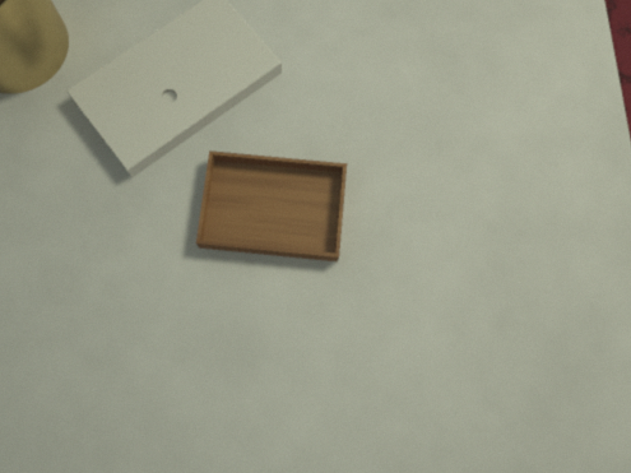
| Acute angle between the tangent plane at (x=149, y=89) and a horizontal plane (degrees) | 0 deg |
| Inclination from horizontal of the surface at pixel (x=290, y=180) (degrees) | 0 deg |
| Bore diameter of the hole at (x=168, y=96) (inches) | 0.4 in |
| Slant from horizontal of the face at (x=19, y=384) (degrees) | 0 deg |
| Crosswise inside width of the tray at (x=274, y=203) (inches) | 2.4 in |
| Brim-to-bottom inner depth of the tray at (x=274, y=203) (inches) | 0.4 in |
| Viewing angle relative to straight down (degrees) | 17 deg |
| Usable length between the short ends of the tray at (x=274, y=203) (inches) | 3.5 in |
